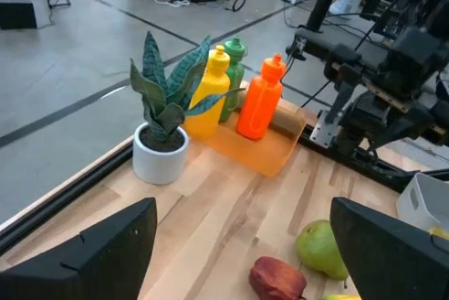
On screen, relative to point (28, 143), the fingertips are lower.
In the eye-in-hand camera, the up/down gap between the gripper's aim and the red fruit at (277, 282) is 23.3 cm down.
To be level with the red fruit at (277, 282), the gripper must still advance 21.3 cm.
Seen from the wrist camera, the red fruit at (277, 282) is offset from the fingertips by 6.7 cm to the right.
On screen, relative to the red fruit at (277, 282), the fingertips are higher.
